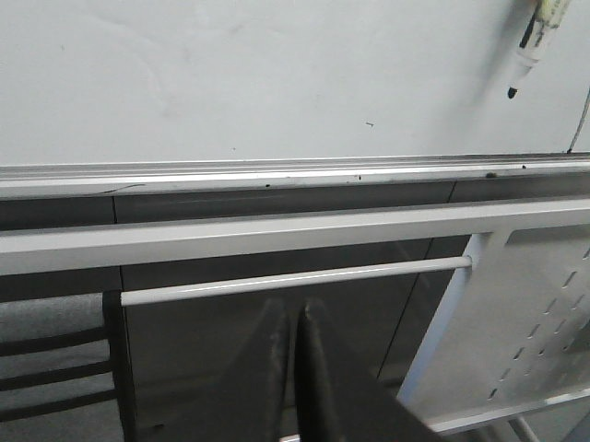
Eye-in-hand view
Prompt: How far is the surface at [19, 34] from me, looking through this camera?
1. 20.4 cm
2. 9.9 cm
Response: 1.

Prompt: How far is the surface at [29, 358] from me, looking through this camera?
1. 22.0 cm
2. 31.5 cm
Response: 2.

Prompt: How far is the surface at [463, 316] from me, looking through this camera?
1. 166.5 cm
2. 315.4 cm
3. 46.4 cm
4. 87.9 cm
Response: 3.

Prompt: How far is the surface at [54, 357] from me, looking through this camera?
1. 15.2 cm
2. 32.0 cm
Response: 2.

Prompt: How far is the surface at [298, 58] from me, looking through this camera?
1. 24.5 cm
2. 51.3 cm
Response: 1.

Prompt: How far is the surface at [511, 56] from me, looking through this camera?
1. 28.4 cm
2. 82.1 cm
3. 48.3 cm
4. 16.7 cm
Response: 1.

